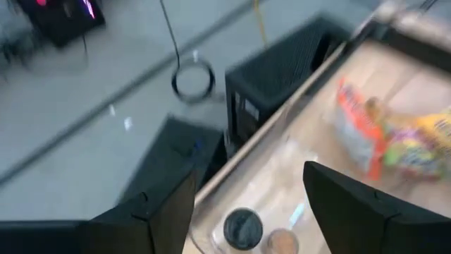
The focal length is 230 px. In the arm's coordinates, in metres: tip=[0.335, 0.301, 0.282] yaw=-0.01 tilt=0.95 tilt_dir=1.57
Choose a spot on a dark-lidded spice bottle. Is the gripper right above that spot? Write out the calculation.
Dark-lidded spice bottle: pixel (242, 228)
Spot straight below the gripper: (240, 234)
Gap right in the image ~ 0.002 m
Gap up in the image ~ 0.006 m
Image right, in the arm's axes = (cos(yaw), sin(yaw)) = (cos(-0.01), sin(-0.01)) = (1.000, -0.010)
Image up, in the arm's axes = (-sin(yaw), cos(yaw)) = (0.010, 1.000)
Move = gap right * image right + gap up * image up = 0.002 * (1.000, -0.010) + 0.006 * (0.010, 1.000) = (0.002, 0.006) m
Goal = tip + move = (0.335, 0.301) + (0.002, 0.006) = (0.337, 0.307) m
Distance to move = sqrt(0.002**2 + 0.006**2) = 0.006 m
Lined up (within 0.02 m)? 0.006 < 0.02, so yes
